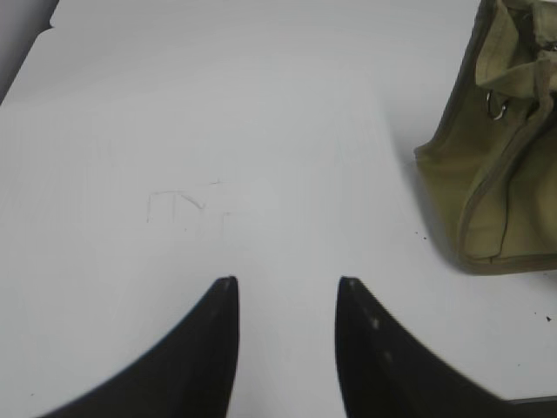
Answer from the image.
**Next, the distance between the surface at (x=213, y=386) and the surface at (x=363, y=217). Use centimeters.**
~25.3 cm

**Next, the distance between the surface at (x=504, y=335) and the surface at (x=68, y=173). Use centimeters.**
~33.7 cm

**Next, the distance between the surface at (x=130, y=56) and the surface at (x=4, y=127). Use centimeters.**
~14.3 cm

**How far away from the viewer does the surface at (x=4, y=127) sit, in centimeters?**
Around 37.7 cm.

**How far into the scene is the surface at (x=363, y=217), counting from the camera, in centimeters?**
I'd estimate 32.6 cm.

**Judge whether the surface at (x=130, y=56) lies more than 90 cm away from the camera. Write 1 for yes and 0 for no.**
0

